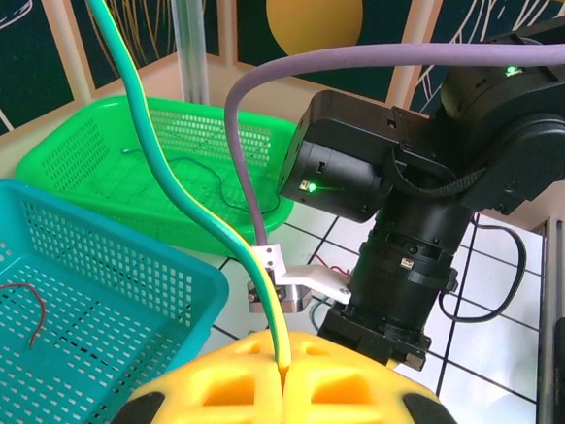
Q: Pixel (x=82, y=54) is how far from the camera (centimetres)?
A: 59.0 centimetres.
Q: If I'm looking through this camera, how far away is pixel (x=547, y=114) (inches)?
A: 6.9 inches.
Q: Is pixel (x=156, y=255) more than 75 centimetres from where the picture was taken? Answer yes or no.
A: No.
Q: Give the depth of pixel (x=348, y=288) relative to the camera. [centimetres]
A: 25.8 centimetres.
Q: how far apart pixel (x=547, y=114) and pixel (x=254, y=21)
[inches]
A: 24.9 inches.
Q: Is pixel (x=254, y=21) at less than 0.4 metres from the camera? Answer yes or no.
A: No.
